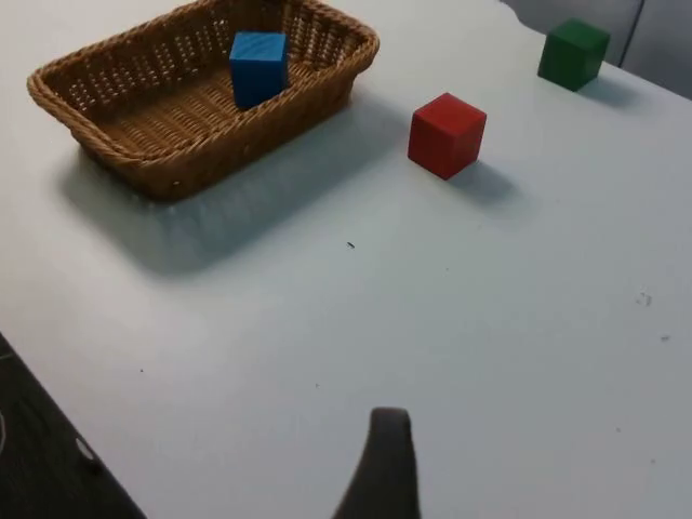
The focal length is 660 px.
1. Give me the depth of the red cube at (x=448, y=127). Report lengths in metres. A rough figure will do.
Approximately 0.59 metres.
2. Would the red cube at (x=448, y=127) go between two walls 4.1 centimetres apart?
No.
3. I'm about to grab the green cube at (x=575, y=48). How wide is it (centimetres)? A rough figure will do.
7 centimetres, roughly.
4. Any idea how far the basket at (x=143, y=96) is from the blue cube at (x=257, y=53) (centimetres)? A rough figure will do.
Just about 13 centimetres.
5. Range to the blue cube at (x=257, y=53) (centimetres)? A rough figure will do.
63 centimetres.
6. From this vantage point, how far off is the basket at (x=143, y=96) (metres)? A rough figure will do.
It's about 0.67 metres away.
